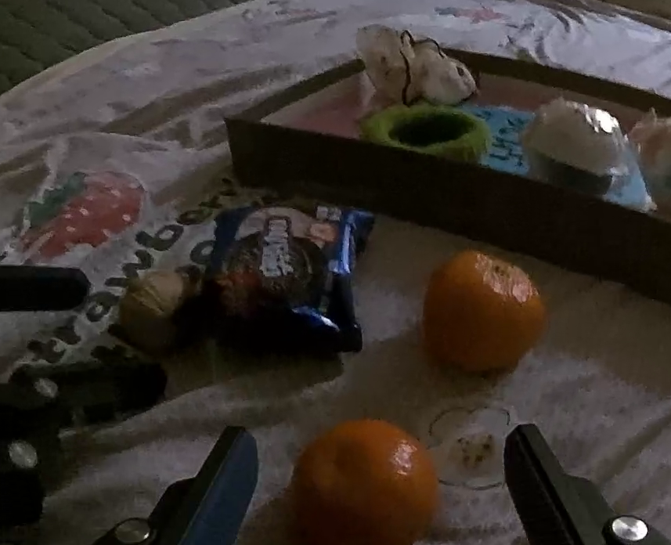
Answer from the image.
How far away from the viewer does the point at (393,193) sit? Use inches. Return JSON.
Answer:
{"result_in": 8.8}
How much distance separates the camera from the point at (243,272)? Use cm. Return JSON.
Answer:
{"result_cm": 16.4}
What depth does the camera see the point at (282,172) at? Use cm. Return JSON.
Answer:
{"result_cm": 26.0}
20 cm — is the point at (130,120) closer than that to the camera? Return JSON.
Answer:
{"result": false}
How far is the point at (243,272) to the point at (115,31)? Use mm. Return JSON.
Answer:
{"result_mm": 789}
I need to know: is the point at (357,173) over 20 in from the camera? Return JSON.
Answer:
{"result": false}
